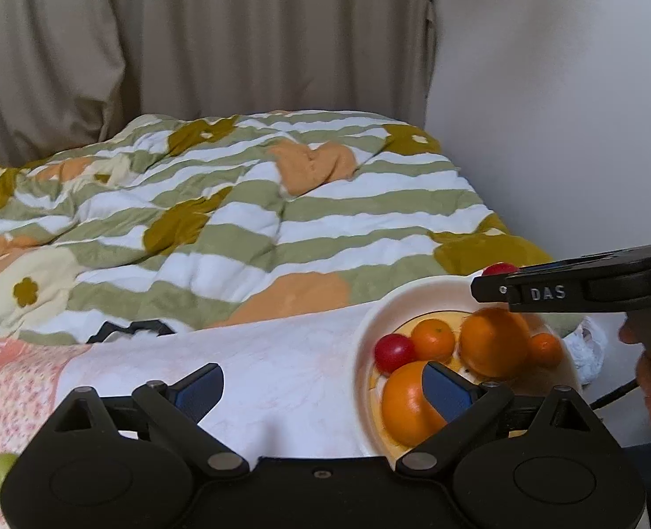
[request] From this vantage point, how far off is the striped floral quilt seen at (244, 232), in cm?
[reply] ~57.2 centimetres
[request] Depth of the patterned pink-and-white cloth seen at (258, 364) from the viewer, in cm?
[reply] ~24.8 centimetres
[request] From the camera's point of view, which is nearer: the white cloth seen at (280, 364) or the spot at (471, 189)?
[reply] The white cloth seen at (280, 364)
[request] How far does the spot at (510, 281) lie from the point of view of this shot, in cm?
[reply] ~15.5 centimetres
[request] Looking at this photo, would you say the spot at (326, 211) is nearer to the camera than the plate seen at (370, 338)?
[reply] No
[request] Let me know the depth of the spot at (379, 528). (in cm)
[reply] ~4.1 centimetres
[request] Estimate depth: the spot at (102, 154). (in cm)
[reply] ~82.9 centimetres
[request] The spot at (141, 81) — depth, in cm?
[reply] ~93.3 centimetres
